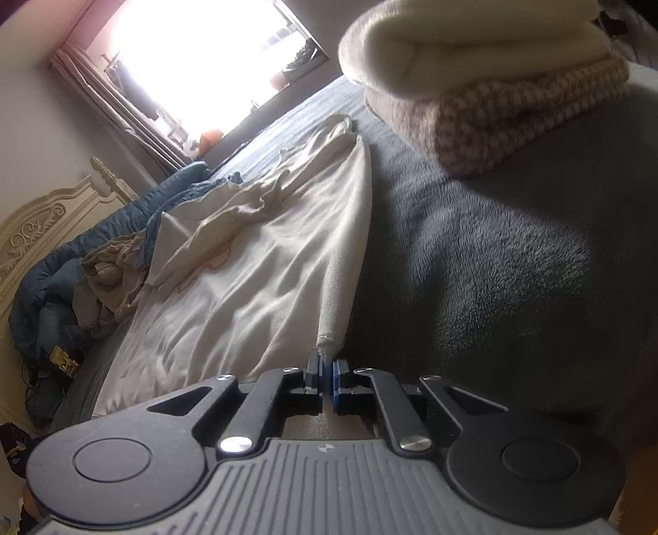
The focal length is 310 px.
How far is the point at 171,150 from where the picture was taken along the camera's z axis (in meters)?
2.11

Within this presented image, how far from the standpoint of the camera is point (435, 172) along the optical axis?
227mm

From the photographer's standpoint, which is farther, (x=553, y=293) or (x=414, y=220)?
(x=414, y=220)

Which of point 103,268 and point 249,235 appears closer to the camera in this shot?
point 249,235

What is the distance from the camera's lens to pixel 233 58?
2217 millimetres

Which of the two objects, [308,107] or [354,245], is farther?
[308,107]

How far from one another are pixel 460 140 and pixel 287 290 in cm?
15.9

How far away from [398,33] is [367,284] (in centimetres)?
17.1

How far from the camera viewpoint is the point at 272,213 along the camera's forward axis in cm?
34.4

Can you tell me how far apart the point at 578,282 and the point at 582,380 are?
4.6 cm

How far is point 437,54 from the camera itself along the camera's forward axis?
15.5 cm

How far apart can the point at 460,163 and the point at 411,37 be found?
97mm

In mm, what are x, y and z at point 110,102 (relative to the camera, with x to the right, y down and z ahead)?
(-1793, -1493, 1733)

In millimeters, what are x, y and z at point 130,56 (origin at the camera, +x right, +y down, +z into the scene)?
(-1855, -2130, 1849)

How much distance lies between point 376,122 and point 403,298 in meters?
0.34

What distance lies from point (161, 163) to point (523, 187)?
2.54 metres

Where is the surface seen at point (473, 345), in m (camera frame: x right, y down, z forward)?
(0.071, 0.030, 0.137)

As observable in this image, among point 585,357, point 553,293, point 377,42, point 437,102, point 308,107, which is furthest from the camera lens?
point 308,107

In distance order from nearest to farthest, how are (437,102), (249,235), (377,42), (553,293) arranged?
1. (553,293)
2. (377,42)
3. (437,102)
4. (249,235)

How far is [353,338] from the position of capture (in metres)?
0.18

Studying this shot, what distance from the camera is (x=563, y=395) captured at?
101 millimetres

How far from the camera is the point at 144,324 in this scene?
1.548 ft

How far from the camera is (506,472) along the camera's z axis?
0.153 feet
